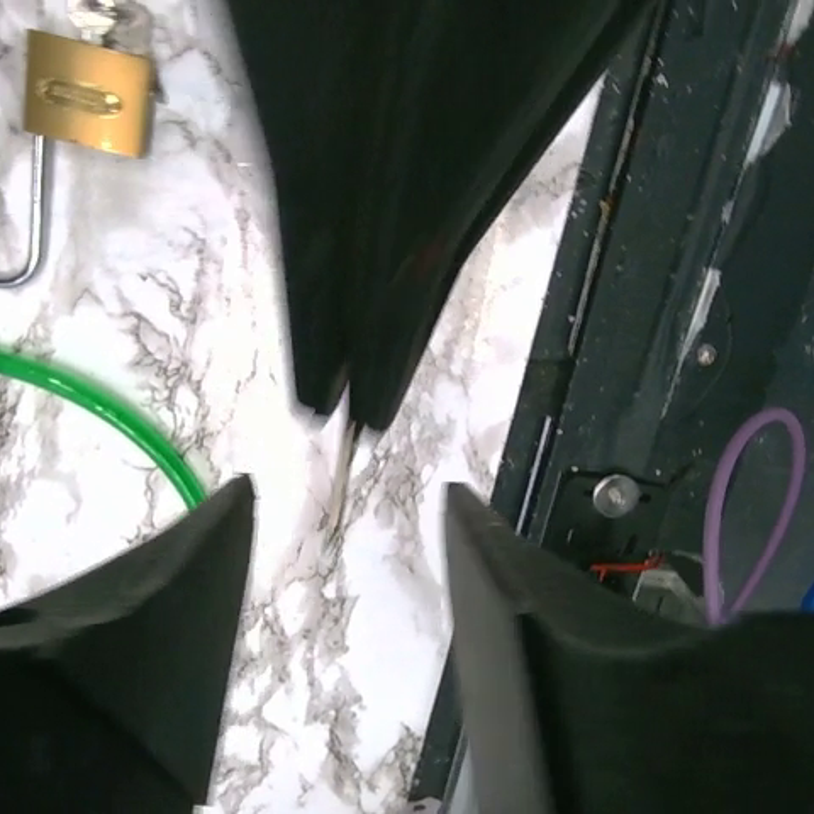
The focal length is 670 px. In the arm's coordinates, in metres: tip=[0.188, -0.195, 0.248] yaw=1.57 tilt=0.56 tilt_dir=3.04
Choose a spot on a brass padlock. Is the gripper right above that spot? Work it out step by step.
Brass padlock: at (89, 92)
Spot straight below the gripper: (342, 316)
Offset right in the picture ≈ -0.117 m
Offset up in the picture ≈ 0.113 m
Picture right, in the arm's axes = (cos(yaw), sin(yaw)) = (cos(1.57), sin(1.57)) = (0.001, 1.000)
Picture up, in the arm's axes = (-sin(yaw), cos(yaw)) = (-1.000, 0.001)
Move = offset right * picture right + offset up * picture up = -0.117 * (0.001, 1.000) + 0.113 * (-1.000, 0.001) = (-0.113, -0.117) m
Goal = tip + move = (0.188, -0.195) + (-0.113, -0.117) = (0.075, -0.312) m
Distance to move = sqrt((-0.113)^2 + (-0.117)^2) = 0.163 m
Lined up (within 0.02 m)? 0.163 >= 0.02, so no
